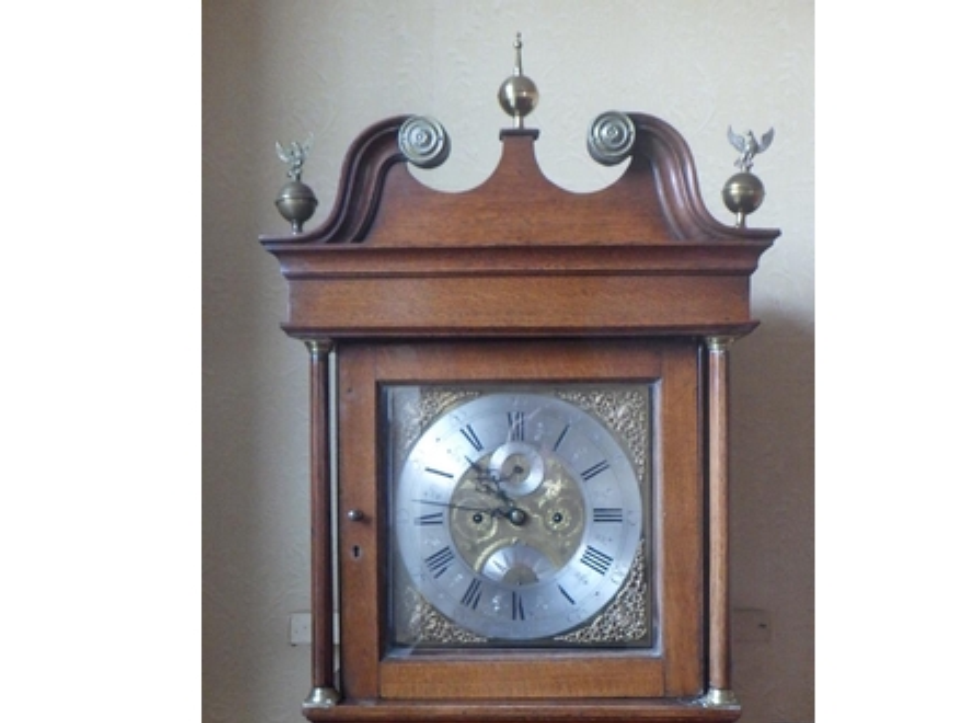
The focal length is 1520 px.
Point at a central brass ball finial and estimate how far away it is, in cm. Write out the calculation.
Pixel: (518, 88)
Endpoints: (518, 33), (518, 128)
Size in the image = 128 - 33 = 95 px
Real size ≈ 10.6 cm
Distance from the camera = focal length × real size / size in the image = 1520 × 10.6 / 95 = 169.6 cm
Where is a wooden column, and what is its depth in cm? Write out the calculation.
Pixel: (719, 520)
Endpoints: (719, 336), (719, 704)
Size in the image = 704 - 336 = 368 px
Real size ≈ 42.3 cm
Distance from the camera = focal length × real size / size in the image = 1520 × 42.3 / 368 = 174.7 cm
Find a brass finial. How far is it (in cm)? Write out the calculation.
Pixel: (743, 178)
Endpoints: (739, 226), (750, 130)
Size in the image = √((750 - 739)² + (226 - 130)²) = 97 px
Real size ≈ 11.0 cm
Distance from the camera = focal length × real size / size in the image = 1520 × 11.0 / 97 = 172.4 cm
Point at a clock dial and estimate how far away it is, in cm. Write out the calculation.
Pixel: (515, 518)
Endpoints: (395, 636), (642, 393)
Size in the image = √((642 - 395)² + (636 - 393)²) = 346 px
Real size ≈ 40.6 cm
Distance from the camera = focal length × real size / size in the image = 1520 × 40.6 / 346 = 178.4 cm
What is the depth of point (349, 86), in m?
2.098
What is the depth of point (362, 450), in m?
1.757
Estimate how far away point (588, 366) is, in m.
1.752
